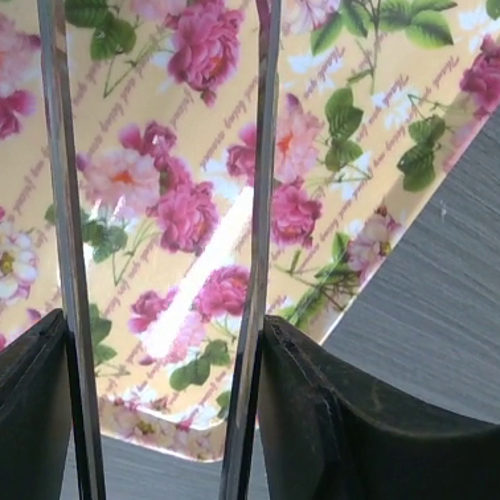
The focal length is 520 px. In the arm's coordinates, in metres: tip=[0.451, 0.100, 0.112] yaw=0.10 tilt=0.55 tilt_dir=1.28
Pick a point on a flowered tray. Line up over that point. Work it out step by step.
Flowered tray: at (412, 35)
Going straight down, the gripper lands at: (125, 229)
Gap right in the image: about 0.127 m
Gap up in the image: about 0.081 m
Image right, in the arm's axes = (cos(yaw), sin(yaw)) = (cos(0.10), sin(0.10)) = (0.995, 0.100)
Image up, in the arm's axes = (-sin(yaw), cos(yaw)) = (-0.100, 0.995)
Move = gap right * image right + gap up * image up = 0.127 * (0.995, 0.100) + 0.081 * (-0.100, 0.995) = (0.118, 0.093) m
Goal = tip + move = (0.451, 0.100) + (0.118, 0.093) = (0.569, 0.193) m
Distance to move = sqrt(0.118^2 + 0.093^2) = 0.150 m
Lined up to begin with (within 0.02 m)? 0.150 >= 0.02, so no
